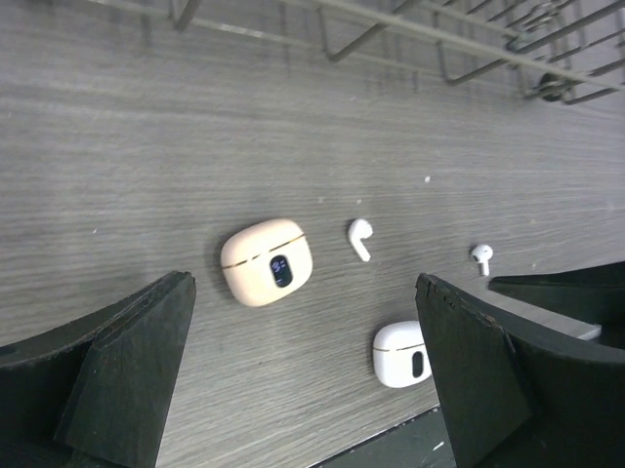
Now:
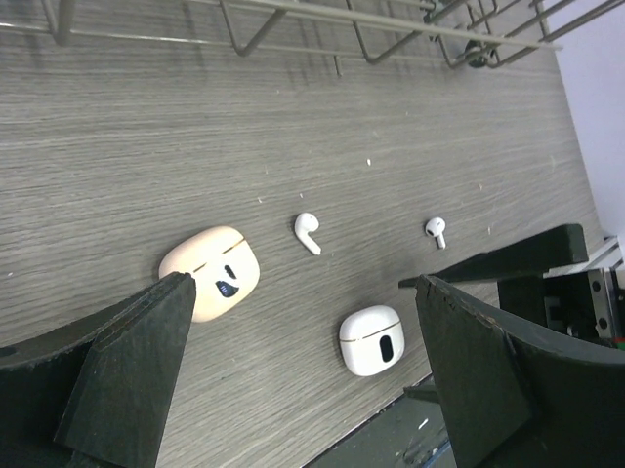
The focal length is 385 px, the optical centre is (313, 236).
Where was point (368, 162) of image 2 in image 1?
[426, 179]
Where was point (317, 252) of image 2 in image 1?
[366, 258]
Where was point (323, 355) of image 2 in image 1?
[355, 359]
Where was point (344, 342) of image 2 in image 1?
[377, 350]
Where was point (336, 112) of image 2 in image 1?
[404, 126]
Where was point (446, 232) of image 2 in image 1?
[491, 260]
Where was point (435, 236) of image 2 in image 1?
[479, 262]
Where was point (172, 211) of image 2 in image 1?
[240, 197]
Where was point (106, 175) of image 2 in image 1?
[188, 155]
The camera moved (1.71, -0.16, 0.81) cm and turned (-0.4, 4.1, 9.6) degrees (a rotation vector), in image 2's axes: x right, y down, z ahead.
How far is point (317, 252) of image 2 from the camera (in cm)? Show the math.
Match in image 1: (366, 258)
Lens distortion: small
Without the rotation = (366, 258) rotated by (0.4, -4.1, -9.6) degrees = (341, 248)
Disparity in x = 341 - 317 = 24 px
Pixels from centre = 341 - 313 = 28 px
Depth = (focal length × move right - pixels from centre × move ahead) / disparity = (385 × 1.71 - 28 × 0.81) / 24 = (658.35 - 22.68) / 24 = 635.67 / 24 = 26.5 cm
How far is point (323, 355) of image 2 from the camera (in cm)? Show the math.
Match in image 1: (355, 359)
Lens distortion: small
Without the rotation = (355, 359) rotated by (0.4, -4.1, -9.6) degrees = (347, 349)
Disparity in x = 347 - 323 = 24 px
Pixels from centre = 347 - 313 = 34 px
Depth = (focal length × move right - pixels from centre × move ahead) / disparity = (385 × 1.71 - 34 × 0.81) / 24 = (658.35 - 27.54) / 24 = 630.81 / 24 = 26.3 cm
